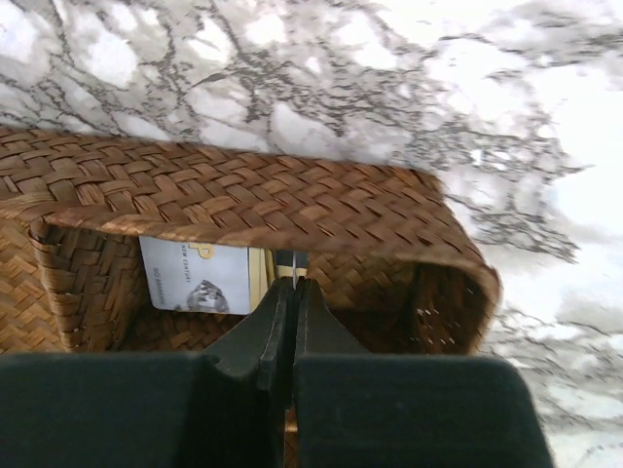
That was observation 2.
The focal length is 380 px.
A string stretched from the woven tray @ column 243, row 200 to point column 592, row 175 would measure 17.4 cm.
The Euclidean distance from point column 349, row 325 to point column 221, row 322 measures 7.3 cm.
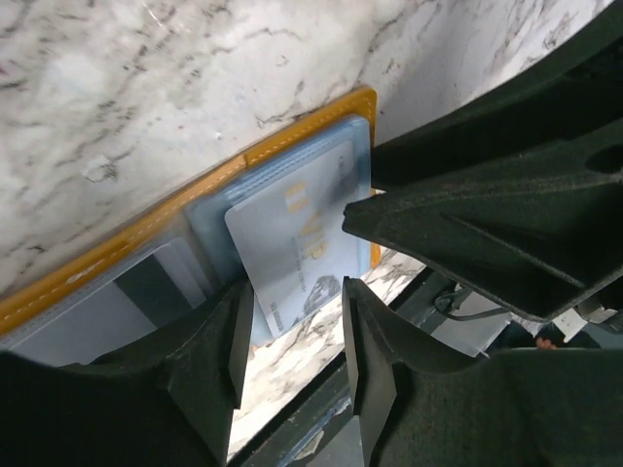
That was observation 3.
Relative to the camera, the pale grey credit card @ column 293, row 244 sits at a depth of 14.9 cm.
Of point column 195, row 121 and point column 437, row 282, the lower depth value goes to point column 195, row 121.
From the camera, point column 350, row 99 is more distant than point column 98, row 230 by 3.5 cm.
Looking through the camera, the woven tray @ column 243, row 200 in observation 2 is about 13.9 cm away.
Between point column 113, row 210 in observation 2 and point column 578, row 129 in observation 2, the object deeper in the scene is point column 578, row 129 in observation 2.
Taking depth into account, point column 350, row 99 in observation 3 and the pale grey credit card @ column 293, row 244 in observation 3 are 5.9 cm apart.
